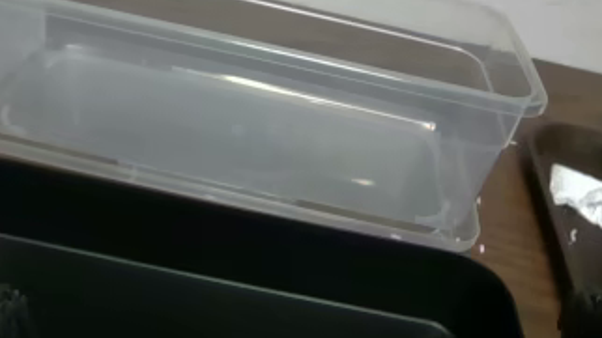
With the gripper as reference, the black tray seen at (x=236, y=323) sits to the left.
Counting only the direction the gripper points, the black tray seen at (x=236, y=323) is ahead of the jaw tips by 13.6 cm.
